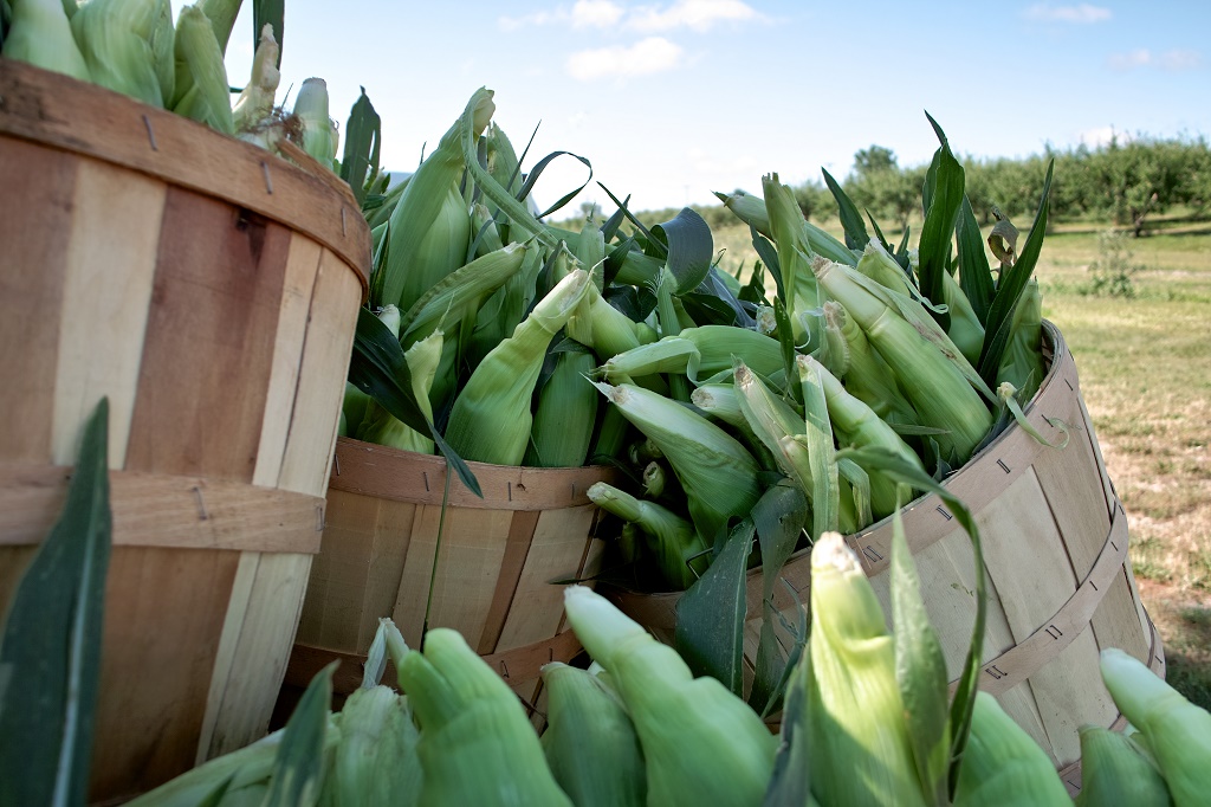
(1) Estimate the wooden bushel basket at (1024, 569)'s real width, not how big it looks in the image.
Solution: Approx. 17.2 inches.
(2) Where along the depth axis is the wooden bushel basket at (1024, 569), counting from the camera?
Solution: Approx. 42.8 inches.
